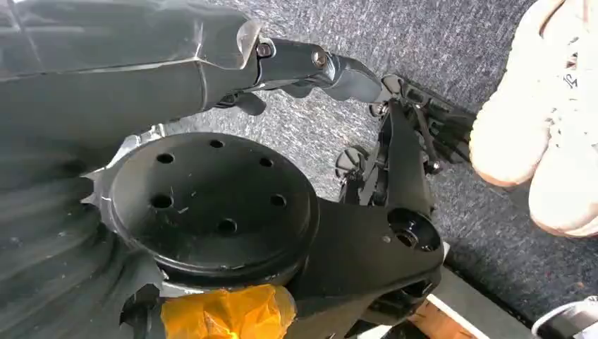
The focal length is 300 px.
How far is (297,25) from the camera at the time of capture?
614 mm

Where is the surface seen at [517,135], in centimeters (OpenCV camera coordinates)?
(24.2, -4.0, 33.9)

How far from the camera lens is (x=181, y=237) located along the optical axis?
0.122 metres

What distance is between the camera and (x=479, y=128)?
0.379 meters

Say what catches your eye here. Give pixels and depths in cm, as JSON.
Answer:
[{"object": "white shoe", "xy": [544, 126], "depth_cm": 32.1}]

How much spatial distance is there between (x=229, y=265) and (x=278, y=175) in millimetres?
60

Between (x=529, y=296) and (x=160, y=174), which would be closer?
(x=160, y=174)

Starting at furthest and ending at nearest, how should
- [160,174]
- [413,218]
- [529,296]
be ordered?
[529,296]
[413,218]
[160,174]

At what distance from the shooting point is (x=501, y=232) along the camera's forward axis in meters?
0.504

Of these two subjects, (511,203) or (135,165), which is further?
(511,203)

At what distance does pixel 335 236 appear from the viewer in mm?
197

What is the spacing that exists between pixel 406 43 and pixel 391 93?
84 millimetres

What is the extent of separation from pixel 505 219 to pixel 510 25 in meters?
0.295

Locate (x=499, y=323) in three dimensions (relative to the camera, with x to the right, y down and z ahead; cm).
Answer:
(33.1, 25.7, 50.5)

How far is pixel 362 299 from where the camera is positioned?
0.175 meters

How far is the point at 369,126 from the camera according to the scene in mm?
593

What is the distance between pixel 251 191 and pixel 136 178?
0.053m

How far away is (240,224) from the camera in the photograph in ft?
0.440
